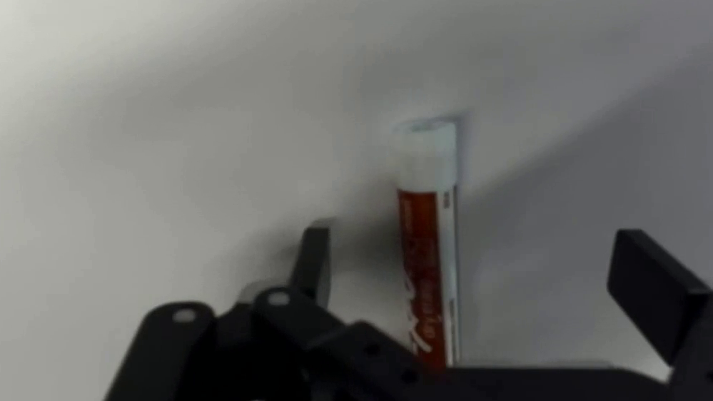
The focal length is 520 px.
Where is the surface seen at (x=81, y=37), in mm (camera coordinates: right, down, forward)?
(-68, -41, 131)

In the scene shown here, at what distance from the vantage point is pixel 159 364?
0.309 feet

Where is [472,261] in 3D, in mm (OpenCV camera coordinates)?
(40, 21, 180)

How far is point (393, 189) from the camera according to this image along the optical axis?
0.16 m

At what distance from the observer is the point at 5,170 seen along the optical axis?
0.14 m

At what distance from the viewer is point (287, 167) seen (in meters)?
0.15

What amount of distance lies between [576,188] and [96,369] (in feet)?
0.54

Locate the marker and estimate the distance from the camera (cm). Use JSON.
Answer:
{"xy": [428, 250], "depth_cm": 16.9}

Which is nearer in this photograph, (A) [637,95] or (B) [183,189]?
(B) [183,189]

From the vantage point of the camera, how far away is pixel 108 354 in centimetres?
15.9

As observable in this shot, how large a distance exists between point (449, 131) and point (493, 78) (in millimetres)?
22

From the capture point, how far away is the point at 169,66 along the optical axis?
138 millimetres

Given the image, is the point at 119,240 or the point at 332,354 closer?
the point at 332,354

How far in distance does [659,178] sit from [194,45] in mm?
165

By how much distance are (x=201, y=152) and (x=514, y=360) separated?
136mm

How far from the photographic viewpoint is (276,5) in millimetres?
139

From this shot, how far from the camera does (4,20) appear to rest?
0.13 meters

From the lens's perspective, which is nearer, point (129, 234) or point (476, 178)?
point (129, 234)
